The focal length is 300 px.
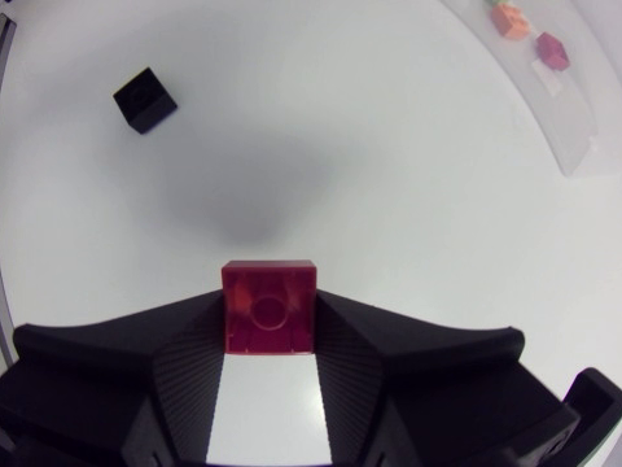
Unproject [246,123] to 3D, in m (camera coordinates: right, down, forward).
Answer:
(-0.039, -0.069, 0.173)

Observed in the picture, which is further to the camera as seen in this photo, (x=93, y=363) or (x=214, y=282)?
(x=214, y=282)

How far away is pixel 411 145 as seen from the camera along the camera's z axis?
180 millimetres

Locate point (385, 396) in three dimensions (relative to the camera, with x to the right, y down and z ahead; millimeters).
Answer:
(14, 28, 44)

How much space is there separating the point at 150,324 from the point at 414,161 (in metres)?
0.173

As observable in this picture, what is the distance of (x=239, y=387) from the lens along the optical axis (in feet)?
0.537

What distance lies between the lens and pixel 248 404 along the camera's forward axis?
0.163 m

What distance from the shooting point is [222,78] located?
17.4 cm

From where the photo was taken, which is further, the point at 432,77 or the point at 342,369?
the point at 432,77

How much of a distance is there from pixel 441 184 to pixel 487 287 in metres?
0.079

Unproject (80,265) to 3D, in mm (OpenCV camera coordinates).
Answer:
(-159, 25, 159)

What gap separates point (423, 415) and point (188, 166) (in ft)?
0.577

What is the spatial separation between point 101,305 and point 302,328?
15.2 cm

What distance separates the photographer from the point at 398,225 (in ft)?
0.576

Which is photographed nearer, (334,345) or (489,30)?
(334,345)

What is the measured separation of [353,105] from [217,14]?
5.22 inches

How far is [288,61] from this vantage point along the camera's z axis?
17.7 cm

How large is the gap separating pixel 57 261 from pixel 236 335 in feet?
0.566

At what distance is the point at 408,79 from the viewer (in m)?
0.183

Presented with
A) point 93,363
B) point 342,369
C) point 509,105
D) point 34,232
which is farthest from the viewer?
point 509,105

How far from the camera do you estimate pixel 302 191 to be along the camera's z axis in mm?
173

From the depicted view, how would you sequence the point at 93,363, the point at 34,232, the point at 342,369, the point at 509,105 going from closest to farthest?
1. the point at 93,363
2. the point at 342,369
3. the point at 34,232
4. the point at 509,105

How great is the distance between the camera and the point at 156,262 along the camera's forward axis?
6.46 inches
